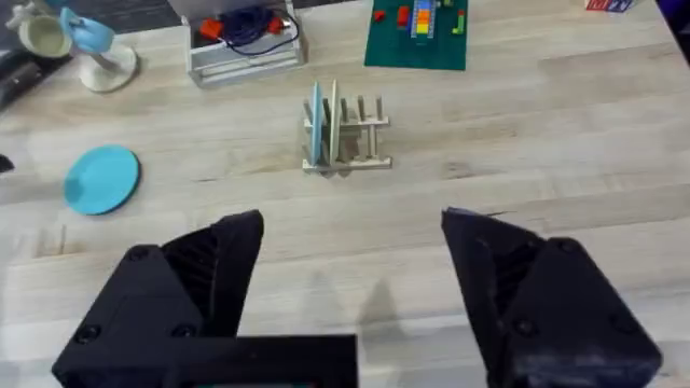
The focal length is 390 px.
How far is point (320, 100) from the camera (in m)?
0.50
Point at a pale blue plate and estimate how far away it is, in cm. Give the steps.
Pixel: (101, 179)
Endpoints: (65, 198), (137, 162)
Size in pixels = sqrt((137 - 65)**2 + (198 - 162)**2) = 80 px
Physical size ~ 11.8 cm
Distance from the camera = focal length * physical size / size in pixels = 390 * 11.8 / 80 = 57.5 cm
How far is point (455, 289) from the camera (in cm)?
49.7
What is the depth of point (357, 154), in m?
0.58
